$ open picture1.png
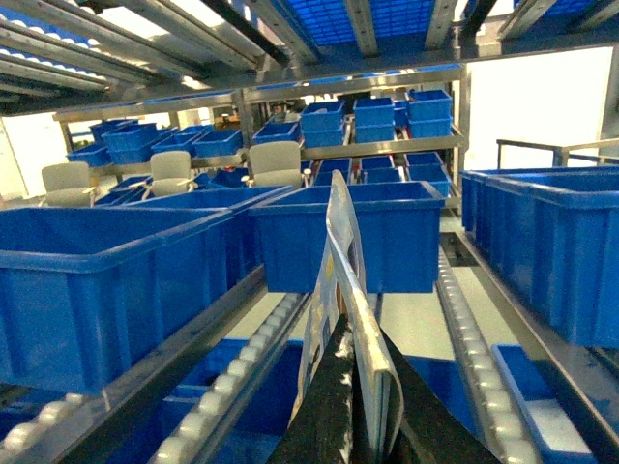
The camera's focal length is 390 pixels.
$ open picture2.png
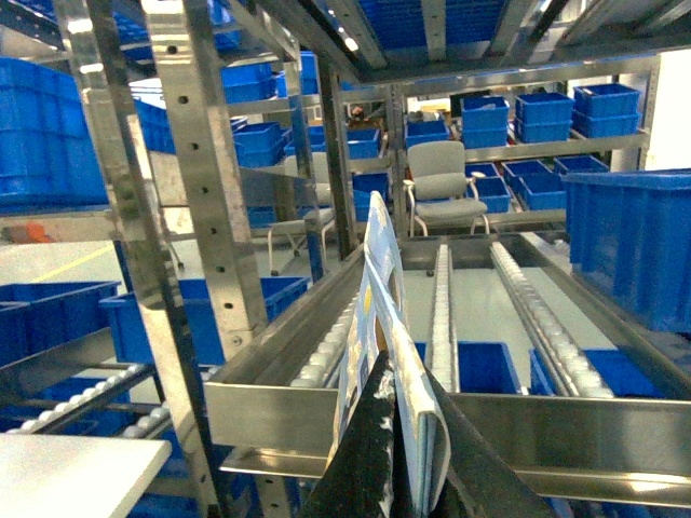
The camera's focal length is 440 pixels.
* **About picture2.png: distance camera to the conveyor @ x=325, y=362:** 55.3 cm
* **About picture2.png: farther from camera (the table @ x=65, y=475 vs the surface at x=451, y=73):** the surface at x=451, y=73
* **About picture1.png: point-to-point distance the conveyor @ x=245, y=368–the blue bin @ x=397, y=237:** 34.6 cm
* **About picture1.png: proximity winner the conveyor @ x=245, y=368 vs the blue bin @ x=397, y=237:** the conveyor
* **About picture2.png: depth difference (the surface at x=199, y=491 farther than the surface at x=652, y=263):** 17.1 cm
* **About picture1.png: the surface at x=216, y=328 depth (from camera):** 60.5 cm
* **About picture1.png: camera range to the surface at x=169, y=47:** 84.4 cm
